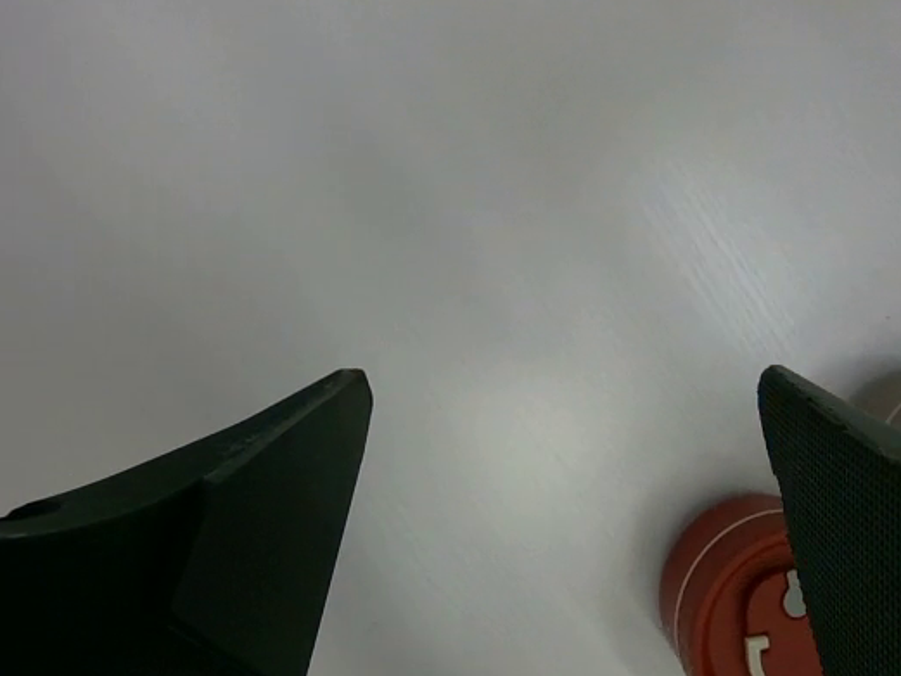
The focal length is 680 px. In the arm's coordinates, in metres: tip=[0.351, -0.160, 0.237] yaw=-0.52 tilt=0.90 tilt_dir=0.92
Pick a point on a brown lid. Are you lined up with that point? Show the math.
Brown lid: at (730, 593)
Where the gripper would land if lowered vertically: (497, 338)
Offset right in the picture ≈ 0.111 m
Offset up in the picture ≈ -0.125 m
Picture right, in the arm's axes = (cos(yaw), sin(yaw)) = (cos(-0.52), sin(-0.52)) = (0.868, -0.497)
Picture up, in the arm's axes = (-sin(yaw), cos(yaw)) = (0.497, 0.868)
Move = offset right × picture right + offset up × picture up = 0.111 × (0.868, -0.497) + (-0.125) × (0.497, 0.868) = (0.034, -0.164) m
New position = tip + move = (0.351, -0.160) + (0.034, -0.164) = (0.385, -0.324) m
Distance to move = √(0.034² + (-0.164)²) = 0.167 m
Lined up (within 0.02 m)? 0.167 ≥ 0.02, so no
